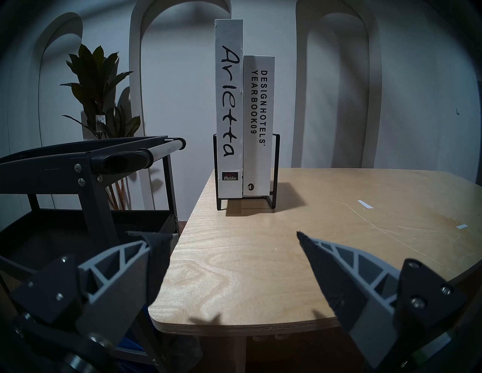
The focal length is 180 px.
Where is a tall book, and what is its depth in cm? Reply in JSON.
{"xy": [228, 34], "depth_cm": 23.1}
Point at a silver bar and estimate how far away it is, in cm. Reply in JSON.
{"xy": [161, 150], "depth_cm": 34.4}
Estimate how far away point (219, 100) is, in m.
0.26
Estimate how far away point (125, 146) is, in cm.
33.2
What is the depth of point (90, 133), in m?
1.38
